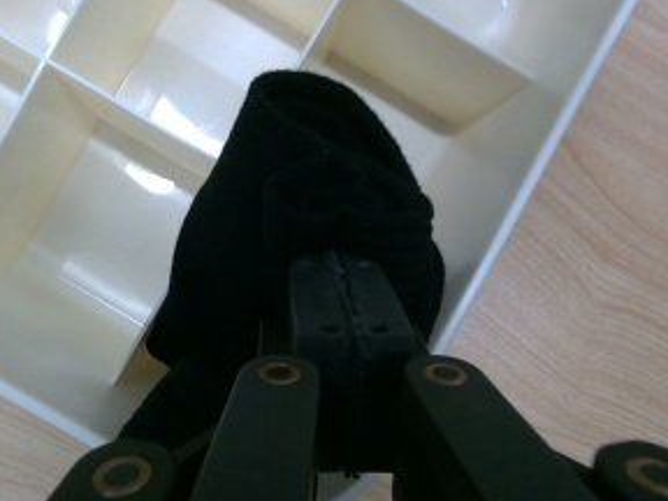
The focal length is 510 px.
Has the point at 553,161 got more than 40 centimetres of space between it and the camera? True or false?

false

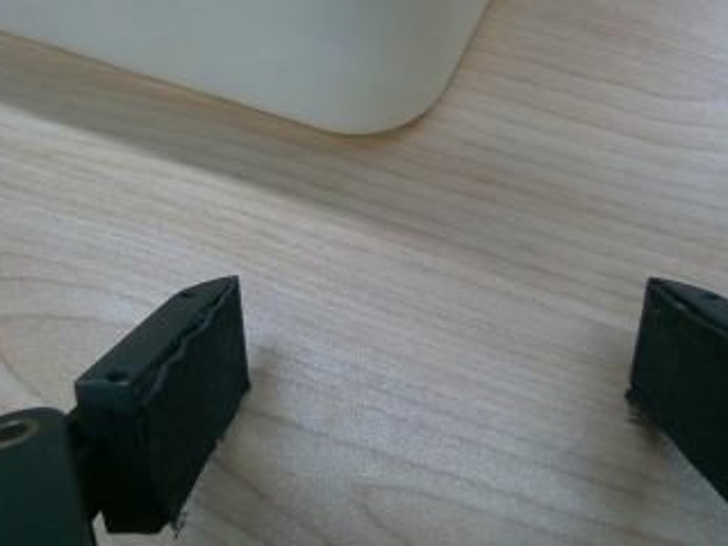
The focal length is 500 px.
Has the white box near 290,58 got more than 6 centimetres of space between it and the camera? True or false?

true

